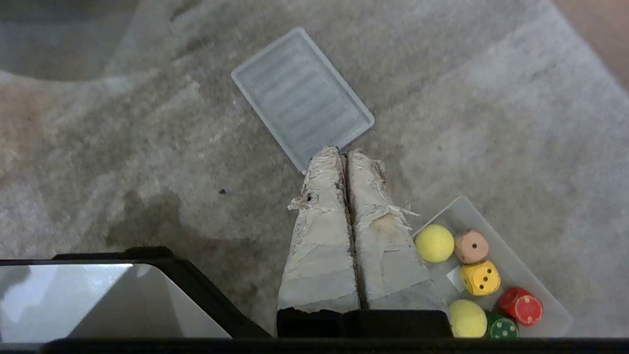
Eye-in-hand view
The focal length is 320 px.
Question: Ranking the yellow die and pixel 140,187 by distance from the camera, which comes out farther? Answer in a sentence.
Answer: Between the yellow die and pixel 140,187, the object deeper in the scene is pixel 140,187.

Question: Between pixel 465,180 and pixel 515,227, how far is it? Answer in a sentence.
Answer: The estimated distance from pixel 465,180 to pixel 515,227 is 4.9 in.

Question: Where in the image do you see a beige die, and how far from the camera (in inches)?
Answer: 471,246, 21.0 in

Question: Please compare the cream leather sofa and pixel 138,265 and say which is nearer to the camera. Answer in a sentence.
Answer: I'd need a view that shows the cream leather sofa, and this one doesn't.

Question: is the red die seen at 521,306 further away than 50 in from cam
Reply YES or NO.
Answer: NO

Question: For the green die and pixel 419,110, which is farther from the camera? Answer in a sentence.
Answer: Between pixel 419,110 and the green die, the one that lies farther from the camera is pixel 419,110.

